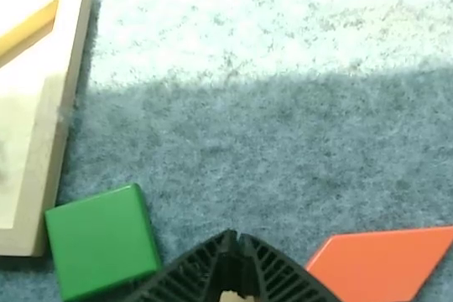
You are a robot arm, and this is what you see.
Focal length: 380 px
> Depth to the orange parallelogram, please. I need it in millimetres. Use a full sentence.
Looking through the camera, the orange parallelogram is about 134 millimeters away.
> Depth to the green square, please. I need it in millimetres. Use a full sentence.
Looking through the camera, the green square is about 136 millimeters away.
> What does the green square measure across? I need it in millimetres. Use a full sentence.
The physical width of the green square comes out to 36 millimeters.
